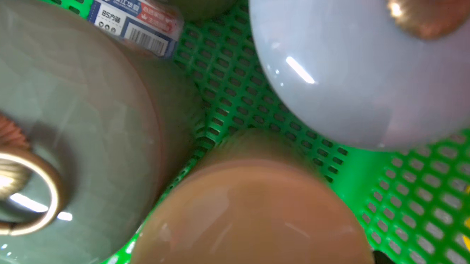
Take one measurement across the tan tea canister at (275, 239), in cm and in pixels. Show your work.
Physical size: about 6.8 cm
Opposite edges: (139, 239), (366, 239)
Size in the image = 366 - 139 = 227 px
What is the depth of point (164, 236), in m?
0.07
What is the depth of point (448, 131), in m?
0.07
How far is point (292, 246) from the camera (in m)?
0.07
